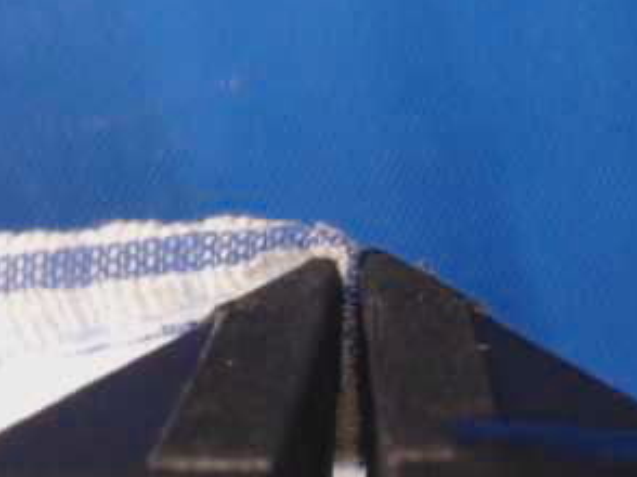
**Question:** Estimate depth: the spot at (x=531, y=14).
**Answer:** About 10 in.

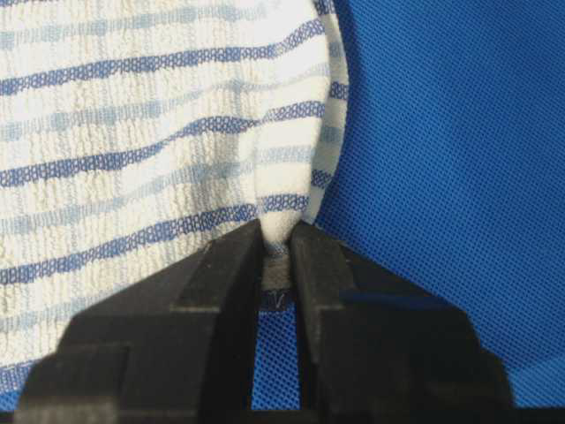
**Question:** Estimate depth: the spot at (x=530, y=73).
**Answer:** About 7 in.

